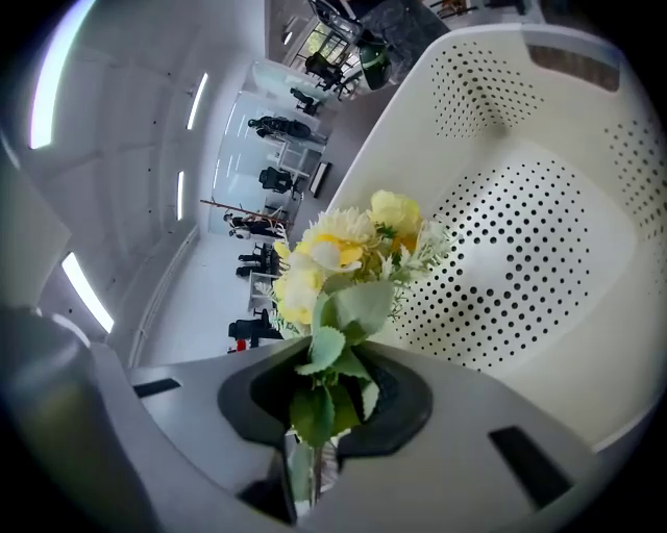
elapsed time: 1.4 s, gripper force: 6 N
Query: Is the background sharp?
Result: No, the background looks soft and lacks fine detail.
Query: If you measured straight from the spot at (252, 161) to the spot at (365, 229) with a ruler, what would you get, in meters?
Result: 4.82
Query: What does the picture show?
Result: A wide-angle, sideways view of a gripper at a bunch of yellow and white artificial-looking flowers beside a pale perforated basket, with an office-like room behind.
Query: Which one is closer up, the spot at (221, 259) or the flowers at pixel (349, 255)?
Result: flowers at pixel (349, 255)
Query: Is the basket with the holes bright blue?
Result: No, the basket with the holes is white or cream.
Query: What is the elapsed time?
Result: 1.4 s
